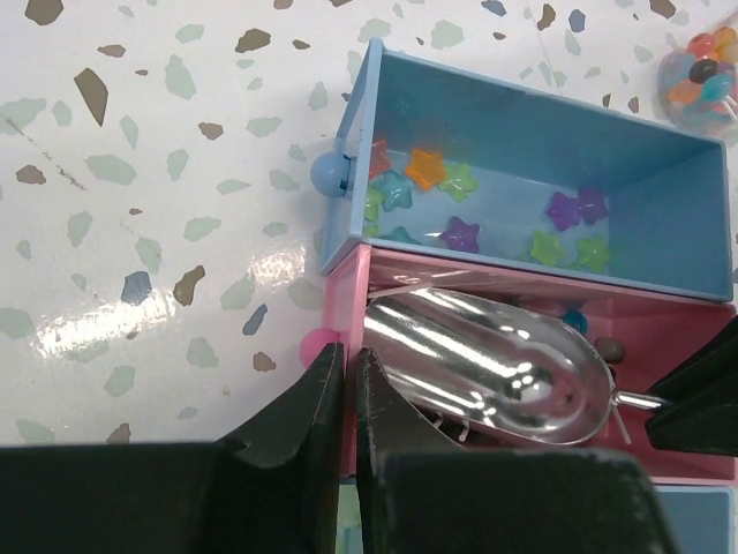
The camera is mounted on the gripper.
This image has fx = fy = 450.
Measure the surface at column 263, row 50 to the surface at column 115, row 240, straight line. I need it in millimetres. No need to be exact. 118 mm
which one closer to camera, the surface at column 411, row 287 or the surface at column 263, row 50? The surface at column 411, row 287
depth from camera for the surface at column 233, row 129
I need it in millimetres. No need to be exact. 217 mm
